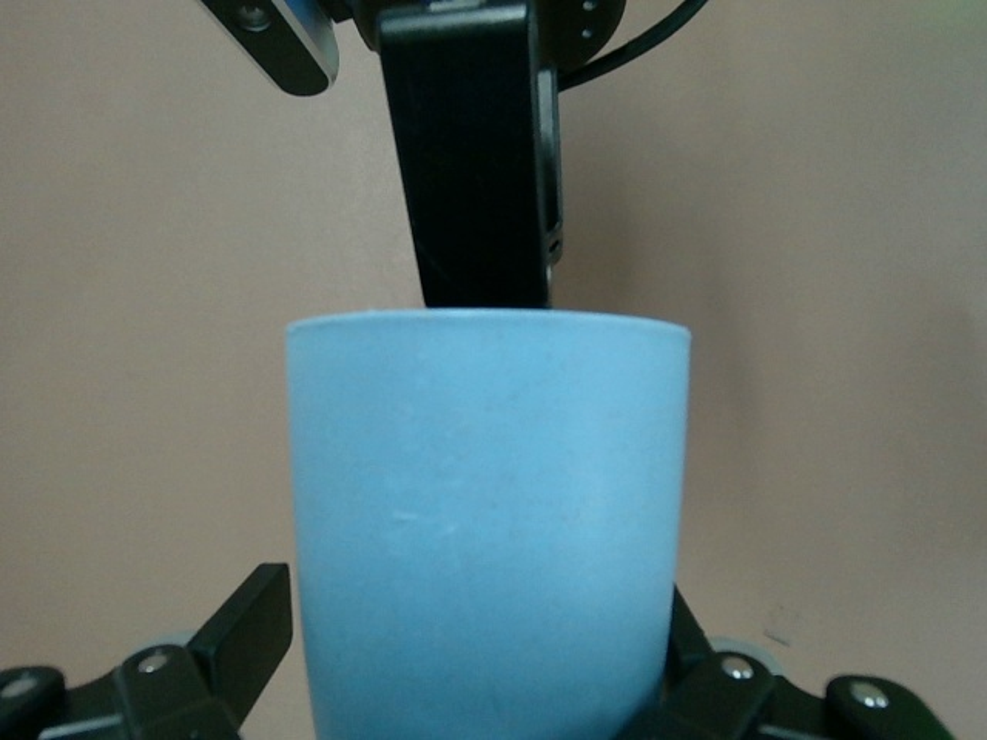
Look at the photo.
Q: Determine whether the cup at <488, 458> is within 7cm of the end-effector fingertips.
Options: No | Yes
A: No
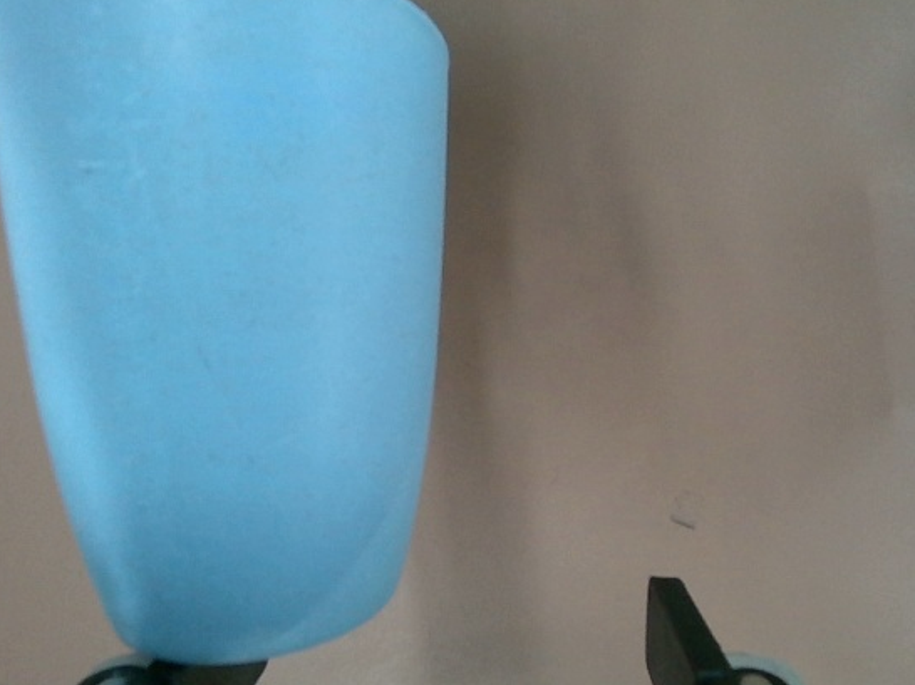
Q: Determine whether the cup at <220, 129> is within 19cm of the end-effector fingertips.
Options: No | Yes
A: Yes
